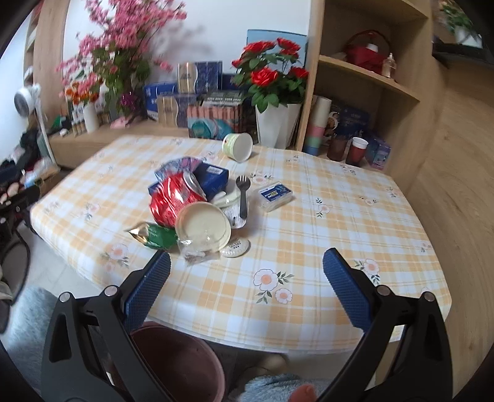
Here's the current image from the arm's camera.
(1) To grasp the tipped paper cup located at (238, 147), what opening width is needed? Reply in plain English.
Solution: Probably around 9.5 centimeters.
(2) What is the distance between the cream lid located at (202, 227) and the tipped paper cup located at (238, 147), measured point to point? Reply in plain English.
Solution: Close to 29.2 centimeters.
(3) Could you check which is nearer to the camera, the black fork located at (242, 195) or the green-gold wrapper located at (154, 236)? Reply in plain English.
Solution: Pretty sure it's the green-gold wrapper.
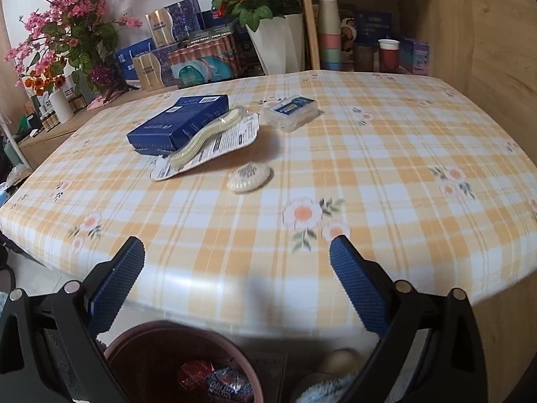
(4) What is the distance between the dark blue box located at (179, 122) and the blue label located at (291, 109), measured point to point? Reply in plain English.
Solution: Close to 16.8 centimeters.
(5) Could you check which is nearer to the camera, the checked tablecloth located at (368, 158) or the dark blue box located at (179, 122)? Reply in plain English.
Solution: Pretty sure it's the checked tablecloth.
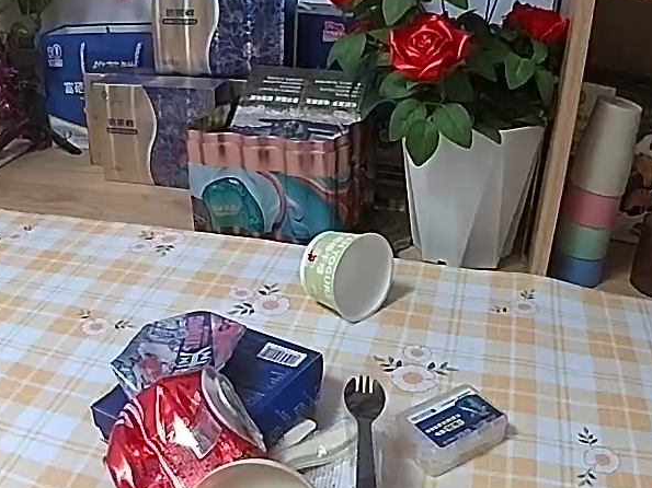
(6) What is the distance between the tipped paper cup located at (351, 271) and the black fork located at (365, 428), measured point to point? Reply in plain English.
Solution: Close to 21.7 centimeters.
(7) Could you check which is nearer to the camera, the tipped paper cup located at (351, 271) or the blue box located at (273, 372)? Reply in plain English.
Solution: Pretty sure it's the blue box.
